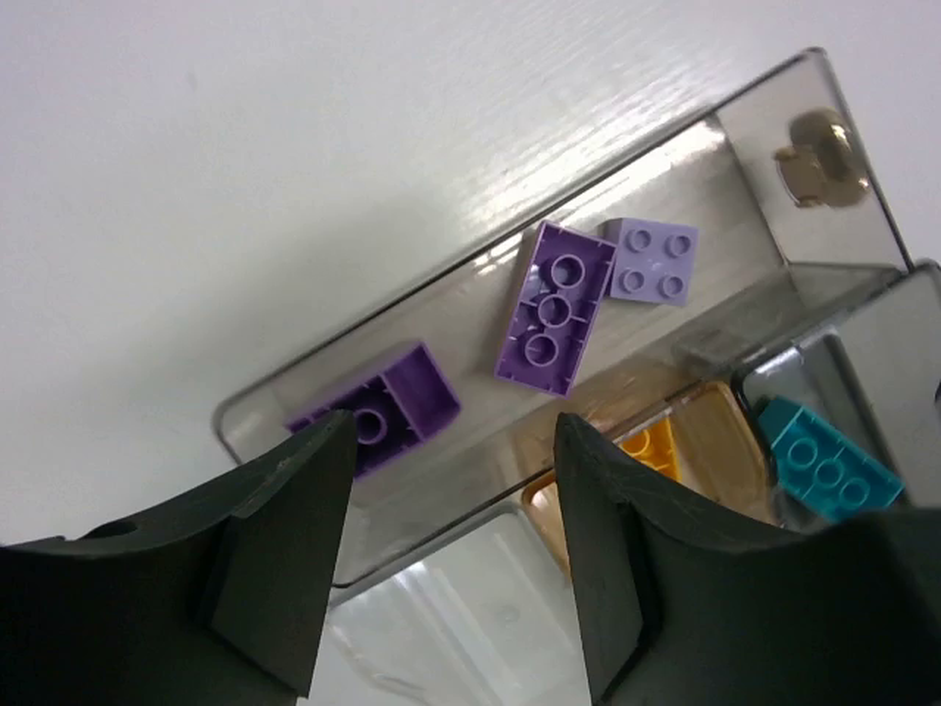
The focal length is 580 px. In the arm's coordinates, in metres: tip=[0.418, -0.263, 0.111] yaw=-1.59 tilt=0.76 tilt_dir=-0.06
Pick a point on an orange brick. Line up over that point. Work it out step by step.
Orange brick: at (647, 449)
Spot straight below the gripper: (451, 380)
Error right in the image ≈ 0.082 m
Error up in the image ≈ -0.031 m
Image right, in the arm's axes = (cos(yaw), sin(yaw)) = (cos(-1.59), sin(-1.59)) = (-0.019, -1.000)
Image up, in the arm's axes = (-sin(yaw), cos(yaw)) = (1.000, -0.019)
Move = error right · image right + error up · image up = 0.082 · (-0.019, -1.000) + (-0.031) · (1.000, -0.019) = (-0.033, -0.081) m
Goal = tip + move = (0.418, -0.263) + (-0.033, -0.081) = (0.385, -0.344) m
Distance to move = √((-0.033)² + (-0.081)²) = 0.087 m
Lined up before the move (within 0.02 m)? 0.087 ≥ 0.02, so no
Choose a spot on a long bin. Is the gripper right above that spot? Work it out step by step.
Long bin: at (707, 191)
Spot straight below the gripper: (451, 380)
Error right in the image ≈ 0.109 m
Error up in the image ≈ 0.076 m
Image right, in the arm's axes = (cos(yaw), sin(yaw)) = (cos(-1.59), sin(-1.59)) = (-0.019, -1.000)
Image up, in the arm's axes = (-sin(yaw), cos(yaw)) = (1.000, -0.019)
Move = error right · image right + error up · image up = 0.109 · (-0.019, -1.000) + 0.076 · (1.000, -0.019) = (0.074, -0.110) m
Goal = tip + move = (0.418, -0.263) + (0.074, -0.110) = (0.492, -0.373) m
Distance to move = √(0.074² + (-0.110)²) = 0.133 m
Lined up (within 0.02 m)? 0.133 ≥ 0.02, so no
